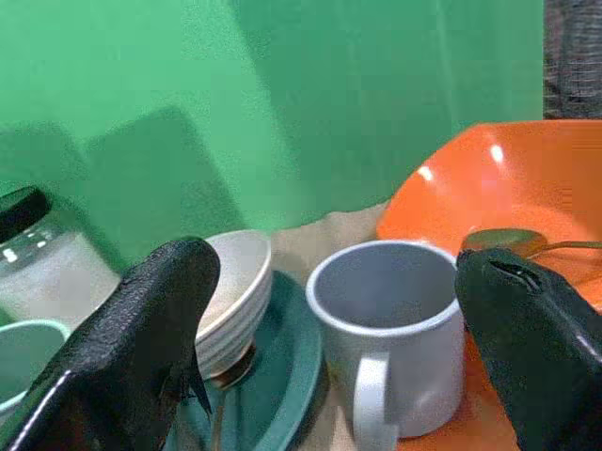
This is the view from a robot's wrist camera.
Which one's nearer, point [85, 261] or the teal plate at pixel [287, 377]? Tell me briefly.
Closer: the teal plate at pixel [287, 377]
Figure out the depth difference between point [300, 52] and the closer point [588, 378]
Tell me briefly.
Close to 28.5 cm.
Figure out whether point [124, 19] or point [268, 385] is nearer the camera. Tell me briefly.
Point [268, 385].
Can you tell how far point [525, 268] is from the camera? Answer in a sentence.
It's 7.9 cm away.
